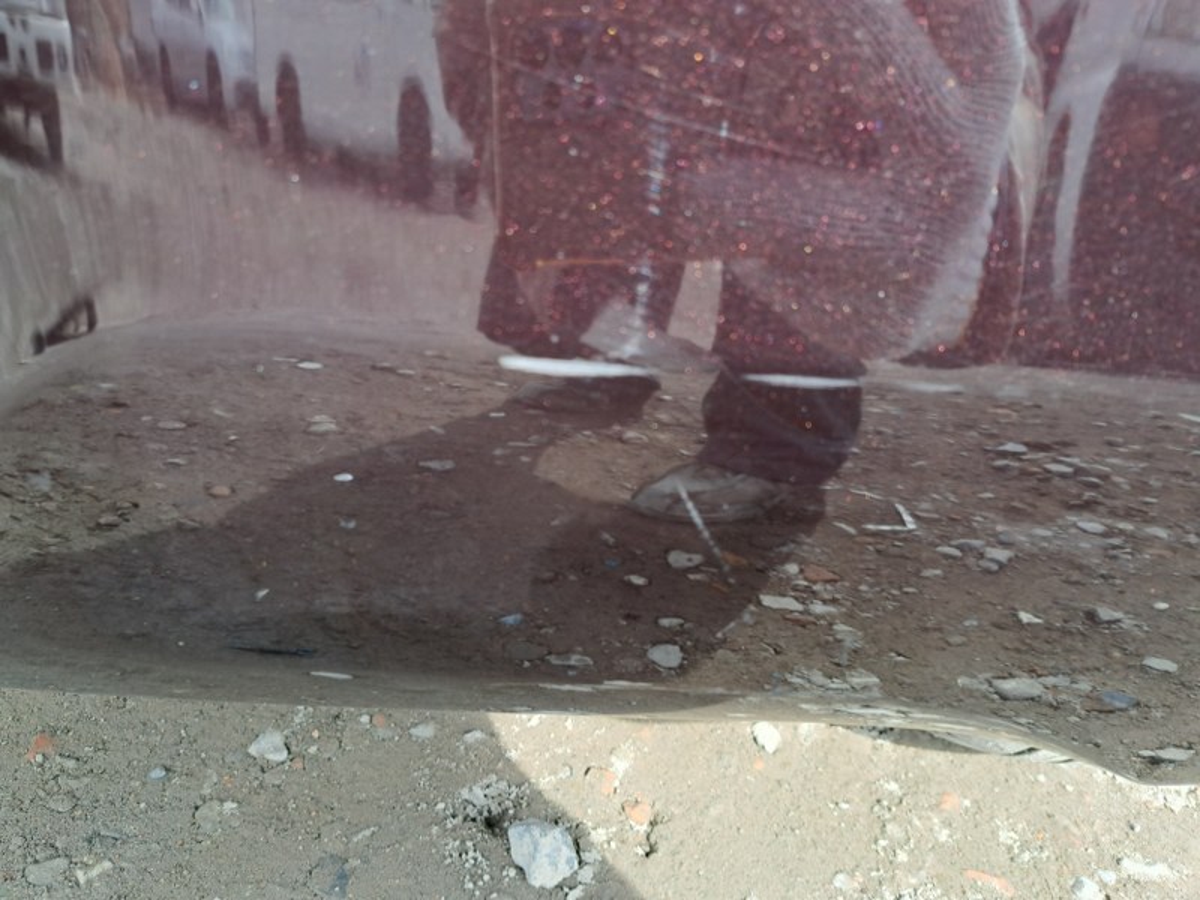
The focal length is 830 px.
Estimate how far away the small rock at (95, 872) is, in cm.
63.8
